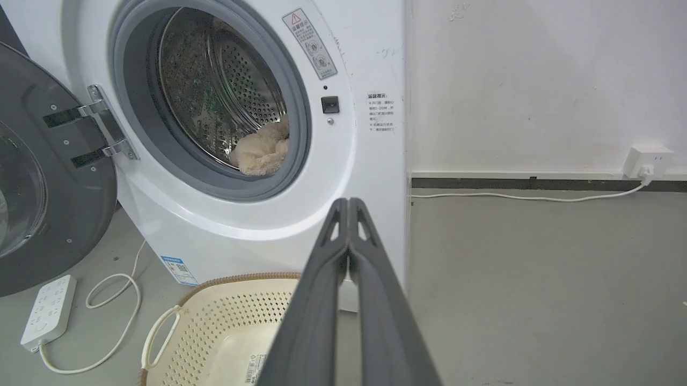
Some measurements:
The spot at [91, 51] appears at a camera distance of 15.3 in.
Looking at the spot at [159, 42] and the spot at [500, 66], the camera sits closer to the spot at [159, 42].
The spot at [456, 99] has a depth from the camera of 31.2 in.
The depth gap between the spot at [133, 80] and the farther spot at [430, 17] is 10.7 in.
The camera sees the spot at [517, 78] at a depth of 28.2 in.
